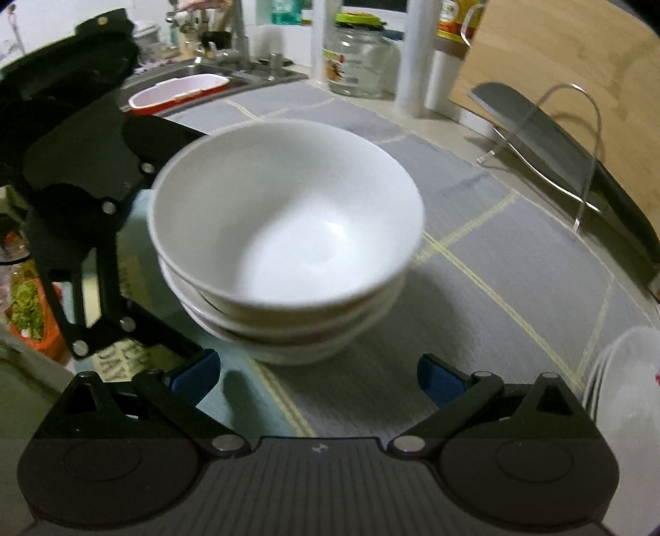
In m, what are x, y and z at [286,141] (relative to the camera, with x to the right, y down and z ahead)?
(-0.017, -0.073, 0.146)

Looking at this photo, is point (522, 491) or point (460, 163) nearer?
point (522, 491)

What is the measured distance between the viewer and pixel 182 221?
11.9cm

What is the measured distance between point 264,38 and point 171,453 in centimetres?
93.7

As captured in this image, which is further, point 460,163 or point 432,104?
point 432,104

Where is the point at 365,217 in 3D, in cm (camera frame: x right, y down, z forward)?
(2.3, -3.2, 14.8)

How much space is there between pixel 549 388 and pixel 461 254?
0.161 m

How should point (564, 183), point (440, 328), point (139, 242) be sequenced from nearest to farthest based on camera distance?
1. point (440, 328)
2. point (139, 242)
3. point (564, 183)

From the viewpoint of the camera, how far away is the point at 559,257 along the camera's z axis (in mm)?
222

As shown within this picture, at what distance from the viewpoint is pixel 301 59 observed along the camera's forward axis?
596 mm

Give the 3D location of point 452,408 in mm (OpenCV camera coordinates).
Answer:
(35, 33, 70)

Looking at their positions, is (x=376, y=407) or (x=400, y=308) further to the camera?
(x=400, y=308)

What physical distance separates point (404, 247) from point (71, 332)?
5.81 inches

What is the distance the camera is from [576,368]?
0.154m

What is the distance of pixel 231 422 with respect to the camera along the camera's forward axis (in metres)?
0.138

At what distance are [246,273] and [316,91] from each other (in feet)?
1.420

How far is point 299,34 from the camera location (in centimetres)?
55.8

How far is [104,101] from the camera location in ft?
0.403

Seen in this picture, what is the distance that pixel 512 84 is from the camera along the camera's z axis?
0.244 m

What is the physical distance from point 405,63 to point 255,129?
34.7 cm

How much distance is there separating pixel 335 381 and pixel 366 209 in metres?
0.089

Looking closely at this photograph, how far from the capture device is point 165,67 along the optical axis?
751mm

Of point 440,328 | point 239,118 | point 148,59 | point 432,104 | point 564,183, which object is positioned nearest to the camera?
point 440,328
